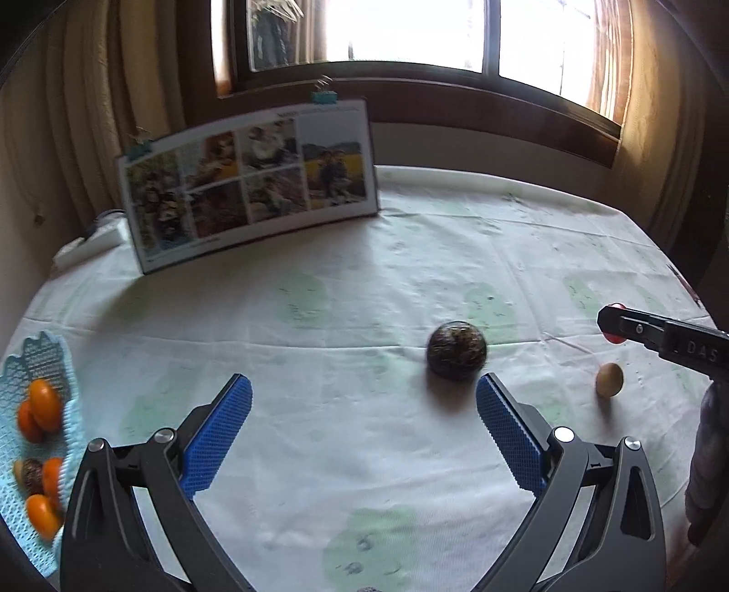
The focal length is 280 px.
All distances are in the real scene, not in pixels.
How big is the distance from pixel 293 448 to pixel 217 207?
24.5cm

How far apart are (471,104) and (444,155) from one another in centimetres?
16.1

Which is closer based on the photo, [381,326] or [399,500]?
[399,500]

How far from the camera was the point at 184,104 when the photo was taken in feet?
1.618

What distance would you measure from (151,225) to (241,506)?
0.283m

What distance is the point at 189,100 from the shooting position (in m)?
0.489

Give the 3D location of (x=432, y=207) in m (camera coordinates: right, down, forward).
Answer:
(0.089, -0.114, 0.333)

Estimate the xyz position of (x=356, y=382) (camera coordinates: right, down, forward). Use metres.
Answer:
(-0.003, 0.052, 0.168)

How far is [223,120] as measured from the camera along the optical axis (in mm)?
220

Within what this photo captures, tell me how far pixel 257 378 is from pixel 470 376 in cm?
13.7

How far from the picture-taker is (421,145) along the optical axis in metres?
0.596

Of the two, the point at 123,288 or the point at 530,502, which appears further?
the point at 123,288

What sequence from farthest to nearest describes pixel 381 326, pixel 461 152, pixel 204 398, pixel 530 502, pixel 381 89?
1. pixel 461 152
2. pixel 381 89
3. pixel 381 326
4. pixel 204 398
5. pixel 530 502

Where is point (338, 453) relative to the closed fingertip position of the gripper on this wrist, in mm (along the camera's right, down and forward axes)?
(-12, 50, 4)

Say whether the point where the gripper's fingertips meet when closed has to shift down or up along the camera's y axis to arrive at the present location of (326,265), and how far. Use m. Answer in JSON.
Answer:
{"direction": "up", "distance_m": 0.064}

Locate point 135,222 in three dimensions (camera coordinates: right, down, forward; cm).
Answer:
(-25.0, -8.3, 22.5)

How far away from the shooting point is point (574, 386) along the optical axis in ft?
0.505

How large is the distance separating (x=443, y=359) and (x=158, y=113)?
2.580ft

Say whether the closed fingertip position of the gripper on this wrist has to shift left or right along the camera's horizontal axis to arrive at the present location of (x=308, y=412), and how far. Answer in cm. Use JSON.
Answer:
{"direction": "left", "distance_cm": 3.1}

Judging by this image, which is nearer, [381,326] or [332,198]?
[381,326]

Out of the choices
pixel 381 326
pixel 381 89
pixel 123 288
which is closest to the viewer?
pixel 381 326

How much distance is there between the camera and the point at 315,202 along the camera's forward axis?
293 mm

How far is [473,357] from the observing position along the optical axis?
0.158 m

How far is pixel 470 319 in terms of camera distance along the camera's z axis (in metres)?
0.204

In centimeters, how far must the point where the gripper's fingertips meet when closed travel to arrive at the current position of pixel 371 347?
5.7

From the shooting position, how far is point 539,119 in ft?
1.717

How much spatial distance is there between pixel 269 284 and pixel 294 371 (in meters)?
0.093
